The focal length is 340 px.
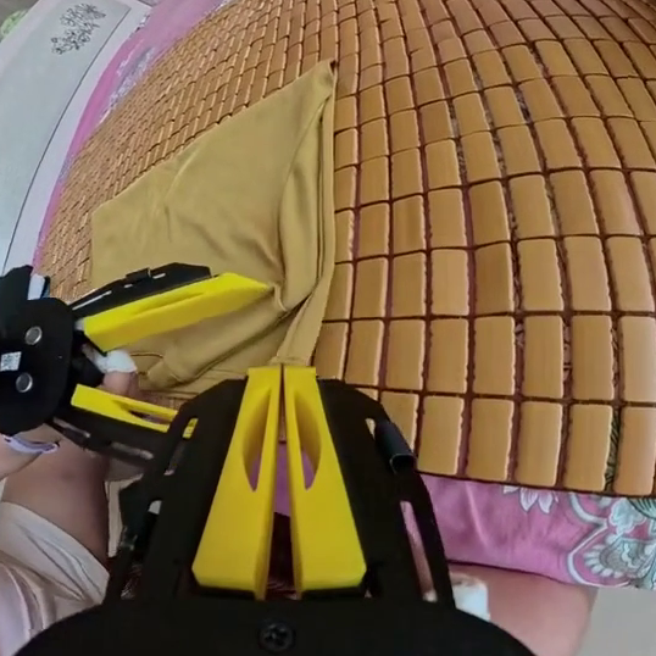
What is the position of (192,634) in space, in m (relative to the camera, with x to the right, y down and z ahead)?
(-0.019, 0.047, 0.036)

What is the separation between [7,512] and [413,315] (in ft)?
1.969

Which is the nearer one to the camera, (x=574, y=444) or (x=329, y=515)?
(x=329, y=515)

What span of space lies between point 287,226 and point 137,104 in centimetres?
74.9

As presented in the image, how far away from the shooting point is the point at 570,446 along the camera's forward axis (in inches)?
5.27

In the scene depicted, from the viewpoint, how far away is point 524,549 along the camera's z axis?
0.465 feet

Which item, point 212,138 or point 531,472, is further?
point 212,138

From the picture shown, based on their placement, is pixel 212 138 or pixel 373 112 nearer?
pixel 373 112

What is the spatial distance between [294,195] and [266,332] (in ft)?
0.365

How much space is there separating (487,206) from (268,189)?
18.2 centimetres

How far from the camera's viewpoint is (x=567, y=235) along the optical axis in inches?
6.17

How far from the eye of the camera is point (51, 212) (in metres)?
0.918

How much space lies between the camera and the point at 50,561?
28.1 centimetres

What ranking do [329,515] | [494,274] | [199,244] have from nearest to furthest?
[329,515], [494,274], [199,244]

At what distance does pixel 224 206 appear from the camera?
1.030ft

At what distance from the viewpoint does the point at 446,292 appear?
187 mm

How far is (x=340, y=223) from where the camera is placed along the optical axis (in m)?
0.239

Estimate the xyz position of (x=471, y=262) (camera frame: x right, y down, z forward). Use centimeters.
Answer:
(8.0, -3.7, 18.4)

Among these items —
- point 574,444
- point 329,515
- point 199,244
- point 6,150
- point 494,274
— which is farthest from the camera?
point 6,150

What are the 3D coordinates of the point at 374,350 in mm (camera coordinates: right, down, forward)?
(28, 13, 200)

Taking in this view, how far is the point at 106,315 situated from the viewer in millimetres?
162

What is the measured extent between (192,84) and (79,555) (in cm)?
76.3
